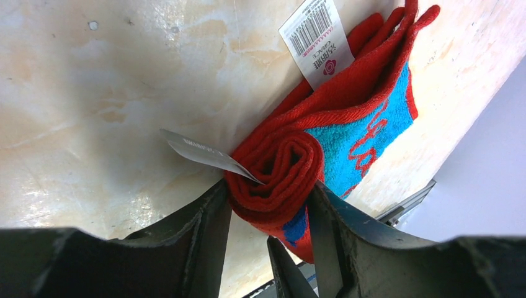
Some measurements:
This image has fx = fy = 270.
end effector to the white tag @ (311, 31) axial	4.3 cm
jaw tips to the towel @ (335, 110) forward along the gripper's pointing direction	3.5 cm
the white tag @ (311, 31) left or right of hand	Right
